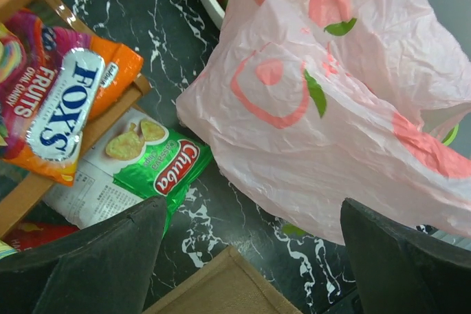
The depth of the pink grocery bag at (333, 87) is 9 inches.
The wooden rack at (5, 216) sits 9 inches from the gripper's fingertips.
The pink grocery bag is positioned to the gripper's right.
